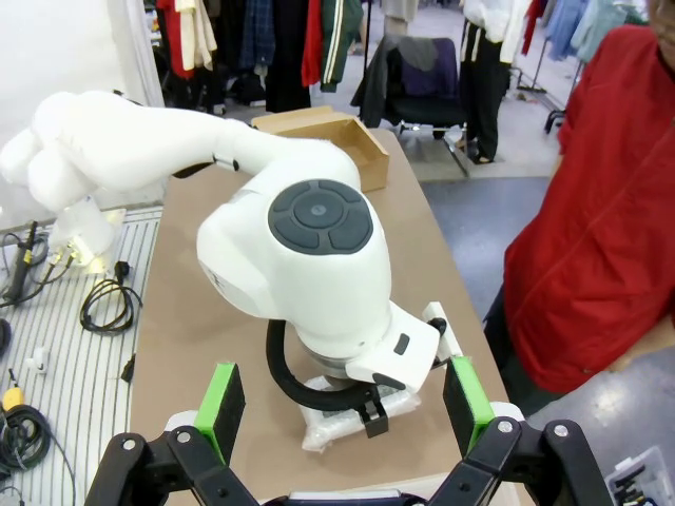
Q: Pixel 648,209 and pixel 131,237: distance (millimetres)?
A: about 1122 millimeters
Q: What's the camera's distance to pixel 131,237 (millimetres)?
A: about 941 millimeters
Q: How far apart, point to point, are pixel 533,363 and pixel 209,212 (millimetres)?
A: about 753 millimeters
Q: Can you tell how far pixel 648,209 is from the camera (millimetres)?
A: about 390 millimeters
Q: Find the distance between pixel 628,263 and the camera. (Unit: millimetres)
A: about 447 millimeters
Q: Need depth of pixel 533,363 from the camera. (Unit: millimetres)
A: about 682 millimeters
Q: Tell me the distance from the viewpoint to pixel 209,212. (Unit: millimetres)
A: about 809 millimeters
